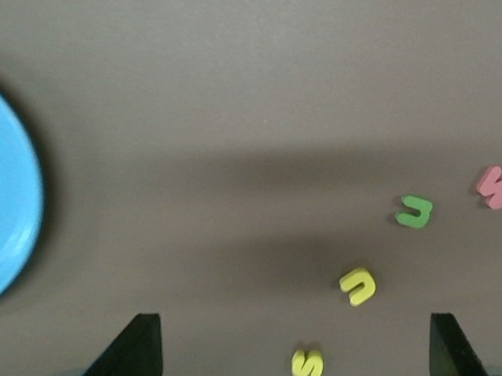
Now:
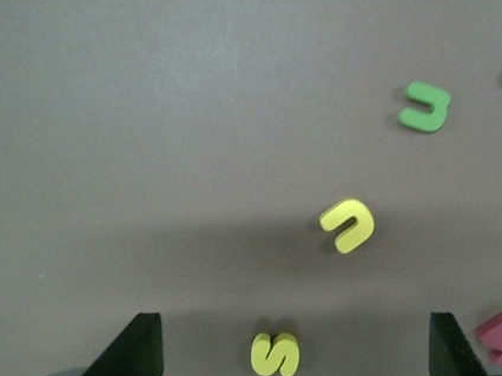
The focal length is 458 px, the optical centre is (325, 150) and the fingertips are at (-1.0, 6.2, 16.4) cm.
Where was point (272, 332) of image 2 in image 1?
[306, 350]
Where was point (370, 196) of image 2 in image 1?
[374, 267]
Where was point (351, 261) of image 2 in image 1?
[360, 309]
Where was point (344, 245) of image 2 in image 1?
[355, 300]
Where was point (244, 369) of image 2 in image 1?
[287, 374]
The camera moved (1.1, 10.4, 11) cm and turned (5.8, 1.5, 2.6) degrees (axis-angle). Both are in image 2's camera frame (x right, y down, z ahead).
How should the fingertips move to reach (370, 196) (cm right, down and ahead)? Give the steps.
Same point in image 1: (374, 267)
Lens distortion: small
With the camera's turn undone = (374, 267) rotated by (-5.8, -1.5, -2.6) degrees = (370, 315)
Parallax in y = 315 - 196 = 119 px
Pixels from centre = 315 - 150 = 165 px
Depth = (focal length × move down - pixels from centre × move ahead) / parallax = (458 × 10.4 - 165 × 11) / 119 = (4763.2 - 1815) / 119 = 2948.2 / 119 = 24.8 cm
Right of the camera = (x - centre x) × depth / focal length = (370 - 325) × 24.8 / 458 = 2.4 cm
Down from the camera = (y - centre y) × depth / focal length = (196 - 150) × 24.8 / 458 = 2.5 cm
Offset = (right, down, depth) - fingertips = (2.4, 2.5, 24.8) - (-1.0, 6.2, 16.4) = (3.4, -3.7, 8.4) cm
Between the fingers? no
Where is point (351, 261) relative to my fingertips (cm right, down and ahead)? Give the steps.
Same point in image 1: (360, 309)
Lens distortion: small
With the camera's turn undone = (360, 309) rotated by (-5.8, -1.5, -2.6) degrees = (358, 361)
Parallax in y = 361 - 261 = 100 px
Pixels from centre = 361 - 150 = 211 px
Depth = (focal length × move down - pixels from centre × move ahead) / parallax = (458 × 10.4 - 211 × 11) / 100 = (4763.2 - 2321) / 100 = 2442.2 / 100 = 24.4 cm
Right of the camera = (x - centre x) × depth / focal length = (351 - 325) × 24.4 / 458 = 1.4 cm
Down from the camera = (y - centre y) × depth / focal length = (261 - 150) × 24.4 / 458 = 5.9 cm
Offset = (right, down, depth) - fingertips = (1.4, 5.9, 24.4) - (-1.0, 6.2, 16.4) = (2.4, -0.3, 8.0) cm
Between the fingers? no
